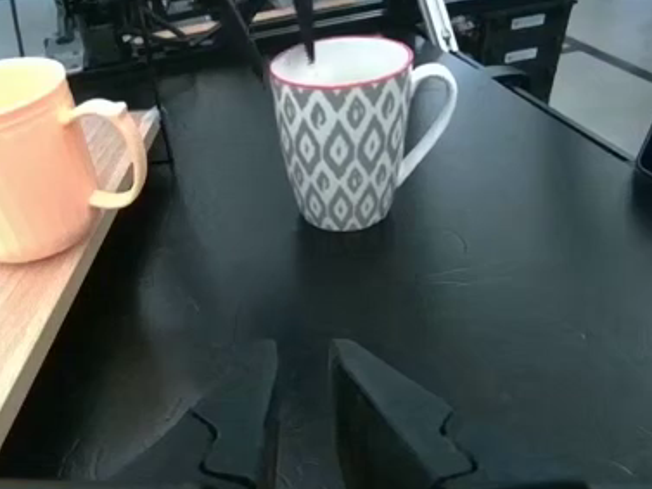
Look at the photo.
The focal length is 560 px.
* **tool-frame planar gripper move to the yellow mug:** 12.7 cm to the left and 1.8 cm up
